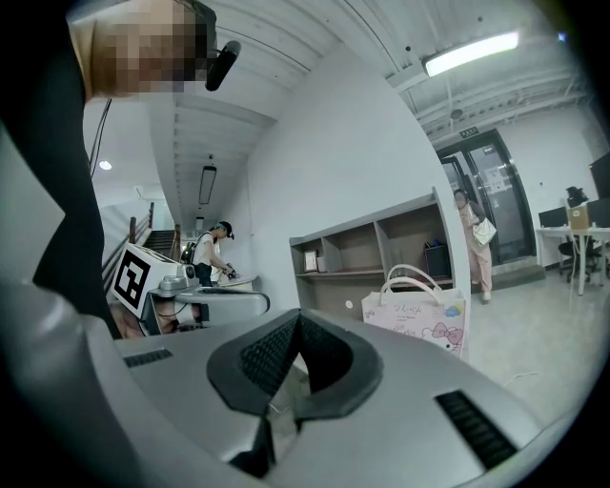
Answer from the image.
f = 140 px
From where the picture was taken, pixel (x=274, y=126) is about 142.1 cm away.
Looking through the camera, pixel (x=312, y=344) is about 8.9 cm away.
distance from pixel (x=312, y=344) to pixel (x=275, y=326) is roughly 3.2 cm
Seen from the camera, pixel (x=256, y=226) lies at a depth of 175.1 cm.
The range from the camera to pixel (x=175, y=183) is 209.0 cm.
From the look of it, pixel (x=275, y=326) is 8.0 cm from the camera.
